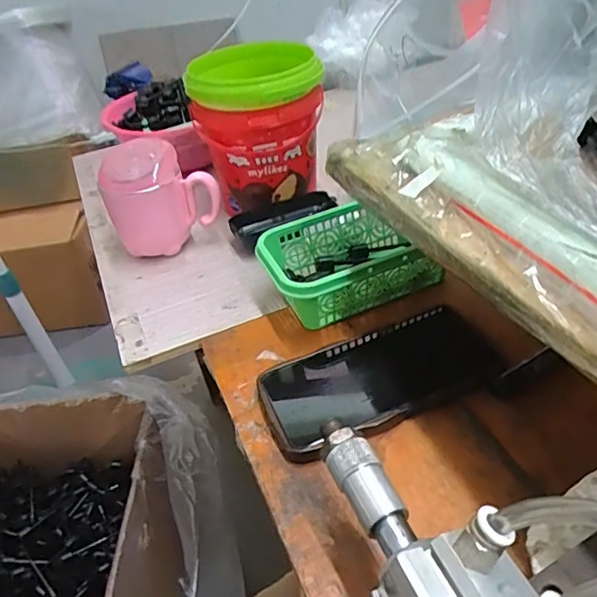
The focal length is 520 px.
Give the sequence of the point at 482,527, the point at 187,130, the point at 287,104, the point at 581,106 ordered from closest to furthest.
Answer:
the point at 482,527
the point at 581,106
the point at 287,104
the point at 187,130

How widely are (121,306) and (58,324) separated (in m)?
1.48

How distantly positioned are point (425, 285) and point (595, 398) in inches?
5.98

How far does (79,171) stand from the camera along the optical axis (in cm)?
74.3

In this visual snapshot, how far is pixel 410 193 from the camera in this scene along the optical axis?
0.31m

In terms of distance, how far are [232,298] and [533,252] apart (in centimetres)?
29.0

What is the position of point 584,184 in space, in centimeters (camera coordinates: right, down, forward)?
(14.8, -5.9, 27.0)

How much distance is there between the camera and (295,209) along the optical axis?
56.1 centimetres

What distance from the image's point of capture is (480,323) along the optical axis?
15.90 inches

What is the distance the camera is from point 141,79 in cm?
79.9

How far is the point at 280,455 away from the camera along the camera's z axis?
34.0 cm

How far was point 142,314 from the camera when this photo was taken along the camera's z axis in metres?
0.47

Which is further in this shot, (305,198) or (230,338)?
(305,198)

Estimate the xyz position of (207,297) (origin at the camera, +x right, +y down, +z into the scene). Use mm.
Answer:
(-84, -1, 479)

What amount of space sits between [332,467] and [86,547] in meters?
0.64

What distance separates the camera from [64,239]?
4.704ft

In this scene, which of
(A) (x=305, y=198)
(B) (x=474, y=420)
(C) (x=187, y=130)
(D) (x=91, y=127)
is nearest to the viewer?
(B) (x=474, y=420)

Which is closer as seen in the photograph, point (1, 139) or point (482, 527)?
point (482, 527)

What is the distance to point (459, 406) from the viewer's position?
0.35 m

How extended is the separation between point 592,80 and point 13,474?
2.989 ft

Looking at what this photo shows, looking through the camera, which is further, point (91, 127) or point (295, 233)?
point (91, 127)

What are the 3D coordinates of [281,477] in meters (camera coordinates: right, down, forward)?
(-0.010, 0.113, 0.329)

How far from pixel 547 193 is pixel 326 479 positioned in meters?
0.20
